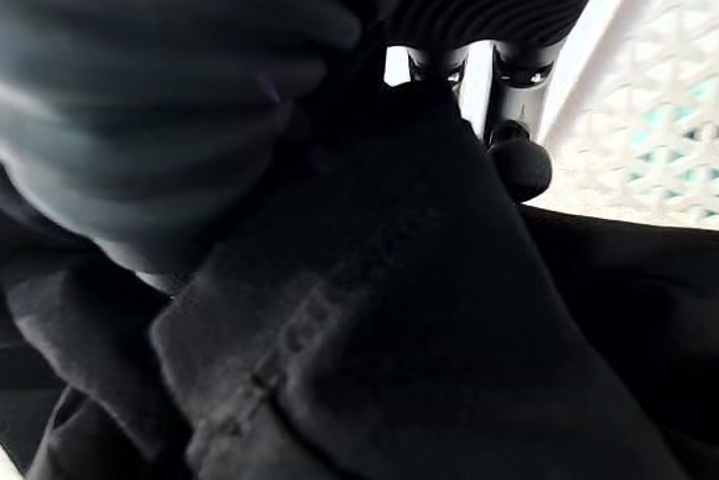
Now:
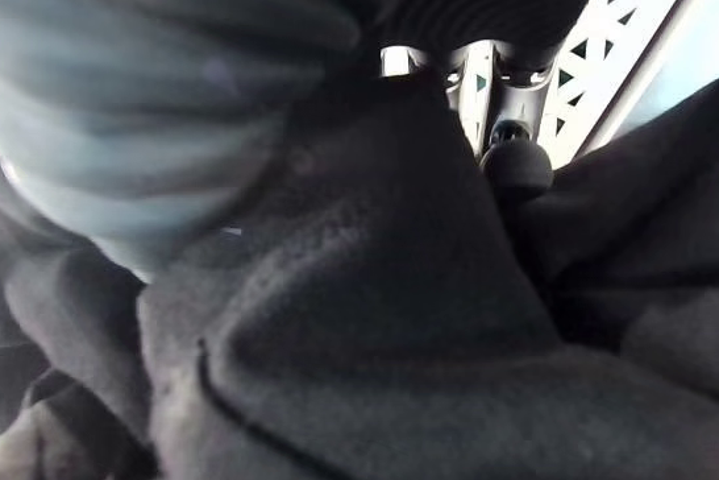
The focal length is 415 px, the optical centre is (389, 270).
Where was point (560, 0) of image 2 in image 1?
on the gripper
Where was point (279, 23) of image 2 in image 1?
on the gripper
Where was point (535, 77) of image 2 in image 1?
on the gripper
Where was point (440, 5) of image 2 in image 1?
on the gripper
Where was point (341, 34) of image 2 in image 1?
on the gripper
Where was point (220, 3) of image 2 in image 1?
on the gripper
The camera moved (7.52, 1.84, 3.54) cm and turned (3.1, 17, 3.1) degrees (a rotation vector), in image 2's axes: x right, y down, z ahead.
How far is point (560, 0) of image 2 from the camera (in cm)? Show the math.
Same point in image 1: it moves with the camera, so can't triangulate
Depth by eye ≈ 6.8 cm
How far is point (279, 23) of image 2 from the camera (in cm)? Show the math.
Same point in image 1: it moves with the camera, so can't triangulate
Depth by eye ≈ 6.0 cm
